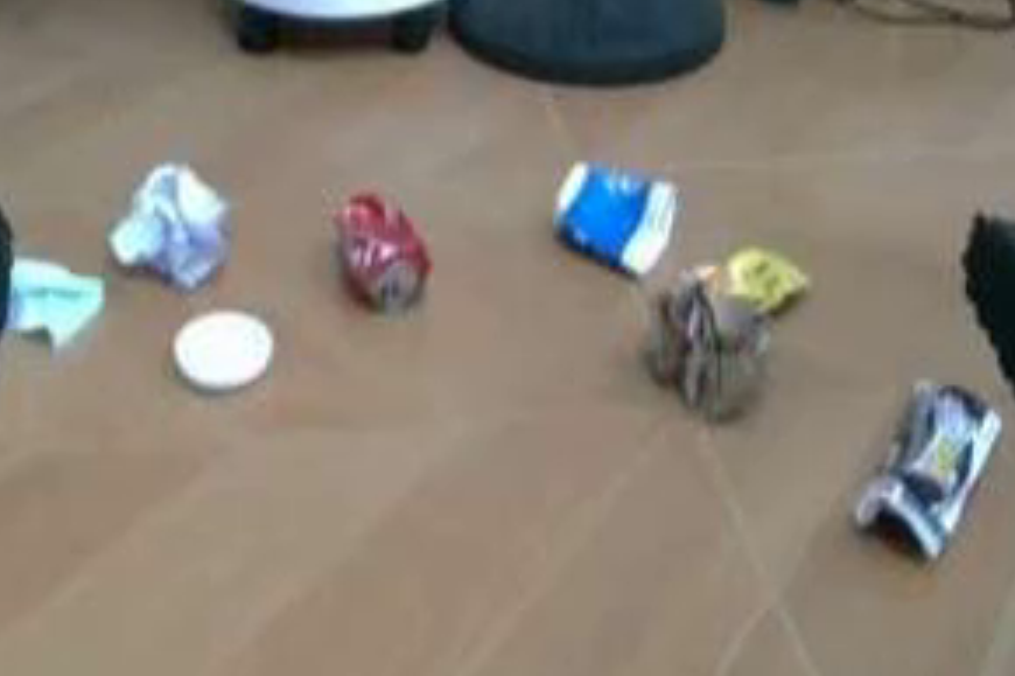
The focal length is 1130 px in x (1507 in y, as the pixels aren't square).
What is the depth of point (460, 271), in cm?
120.4
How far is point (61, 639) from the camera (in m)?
0.826
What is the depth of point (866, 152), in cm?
139.5
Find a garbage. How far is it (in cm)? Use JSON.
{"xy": [173, 232], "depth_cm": 116.7}
